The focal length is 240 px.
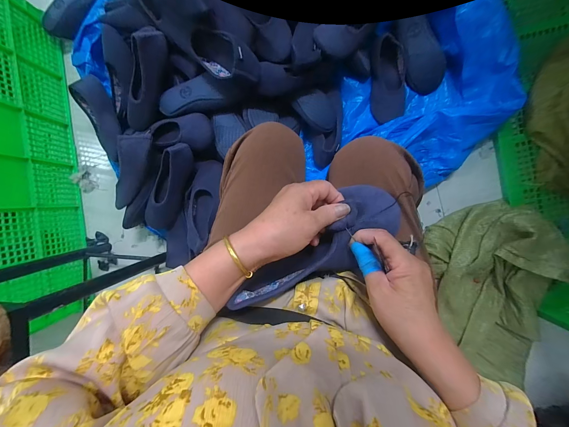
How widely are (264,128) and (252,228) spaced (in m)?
0.173

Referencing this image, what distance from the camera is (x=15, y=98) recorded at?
70.0 cm

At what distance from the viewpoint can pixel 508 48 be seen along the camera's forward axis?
2.107 ft

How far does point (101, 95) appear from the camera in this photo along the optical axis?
72.9 centimetres

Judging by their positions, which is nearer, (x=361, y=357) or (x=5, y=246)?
(x=361, y=357)

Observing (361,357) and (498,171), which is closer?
(361,357)

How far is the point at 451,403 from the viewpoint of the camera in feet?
0.713

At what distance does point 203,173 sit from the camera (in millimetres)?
709

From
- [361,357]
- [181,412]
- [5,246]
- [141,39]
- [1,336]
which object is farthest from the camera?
[5,246]

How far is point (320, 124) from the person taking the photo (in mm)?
730

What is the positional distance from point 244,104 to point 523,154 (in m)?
0.832

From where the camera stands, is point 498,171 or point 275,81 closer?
point 275,81

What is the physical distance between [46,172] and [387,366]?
3.410 ft

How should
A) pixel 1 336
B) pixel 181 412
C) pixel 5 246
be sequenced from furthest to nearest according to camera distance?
pixel 5 246
pixel 1 336
pixel 181 412

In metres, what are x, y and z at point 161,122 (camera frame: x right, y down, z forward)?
(-0.346, -0.257, 0.691)

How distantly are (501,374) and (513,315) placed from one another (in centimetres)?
18.4

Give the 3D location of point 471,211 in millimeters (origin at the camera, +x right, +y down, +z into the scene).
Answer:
(578, -5, 754)

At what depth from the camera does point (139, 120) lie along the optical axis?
705 millimetres

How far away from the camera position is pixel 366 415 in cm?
15.0

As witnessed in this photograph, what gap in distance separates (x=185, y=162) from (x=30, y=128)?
19.71 inches

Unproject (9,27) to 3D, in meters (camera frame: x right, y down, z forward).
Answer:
(-0.798, -0.539, 0.709)

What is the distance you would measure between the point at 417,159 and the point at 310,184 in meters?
0.616

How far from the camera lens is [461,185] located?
2.506ft
